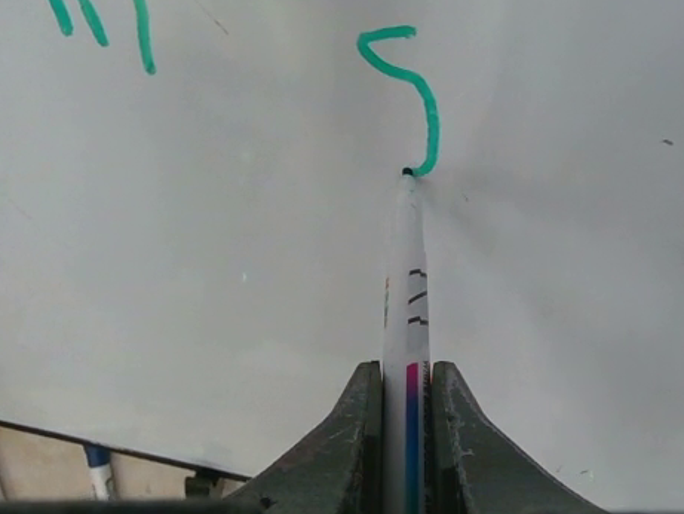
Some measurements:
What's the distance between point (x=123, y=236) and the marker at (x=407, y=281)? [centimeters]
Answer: 12.3 centimeters
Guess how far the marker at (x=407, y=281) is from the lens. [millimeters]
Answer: 153 millimeters
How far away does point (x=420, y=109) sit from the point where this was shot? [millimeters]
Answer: 168 millimeters
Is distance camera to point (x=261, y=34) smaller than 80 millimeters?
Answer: Nope
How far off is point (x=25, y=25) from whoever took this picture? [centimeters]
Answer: 18.8 centimeters
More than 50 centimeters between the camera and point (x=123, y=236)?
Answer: Nope
